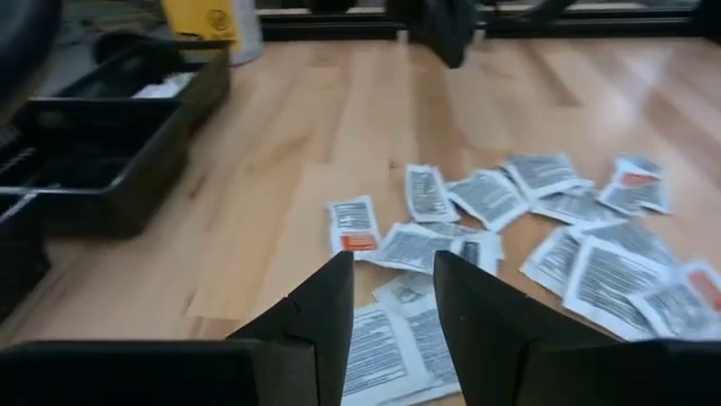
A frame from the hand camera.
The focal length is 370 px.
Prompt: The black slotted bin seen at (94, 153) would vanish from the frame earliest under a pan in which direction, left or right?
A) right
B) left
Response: A

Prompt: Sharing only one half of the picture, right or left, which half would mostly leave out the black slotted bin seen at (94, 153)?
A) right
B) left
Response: A

